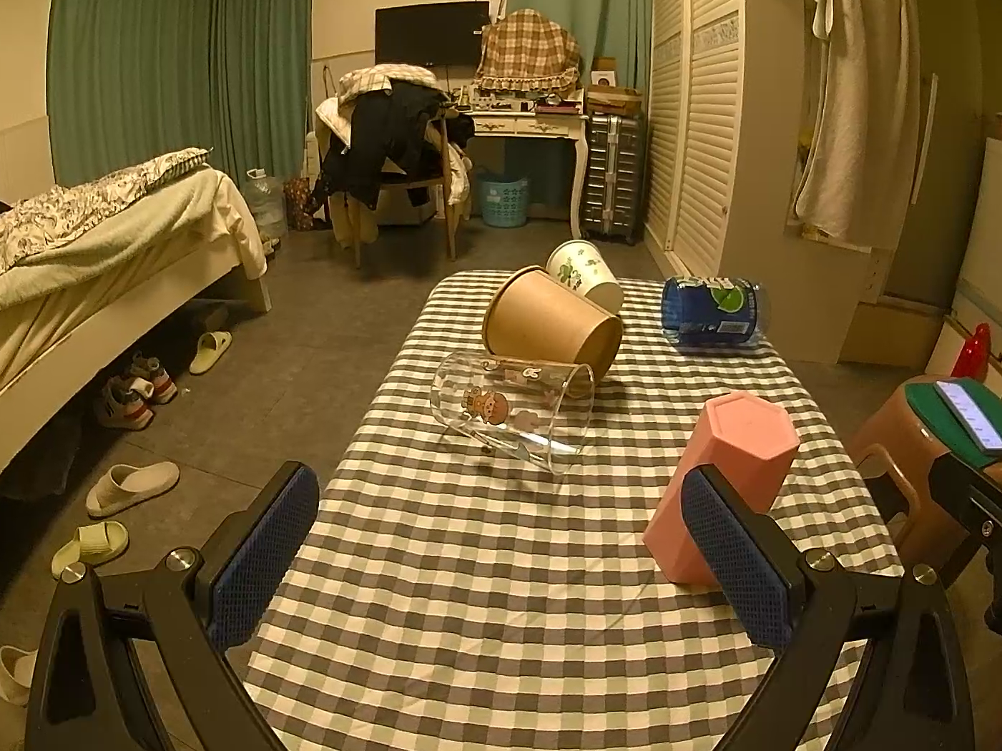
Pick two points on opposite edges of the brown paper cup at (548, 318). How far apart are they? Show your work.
Real span ~ 11.3 cm
Endpoints: (489, 303), (621, 338)
Span in pixels = sqrt((621 - 489)**2 + (338 - 303)**2) = 137 px
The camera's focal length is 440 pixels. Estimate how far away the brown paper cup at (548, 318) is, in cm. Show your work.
Depth = focal length * real span / span in pixels = 440 * 11.3 / 137 = 36.3 cm
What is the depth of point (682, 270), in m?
1.759
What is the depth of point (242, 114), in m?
2.748
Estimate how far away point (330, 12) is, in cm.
228.6
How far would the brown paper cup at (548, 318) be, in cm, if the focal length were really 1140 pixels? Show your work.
Depth = focal length * real span / span in pixels = 1140 * 11.3 / 137 = 94.0 cm
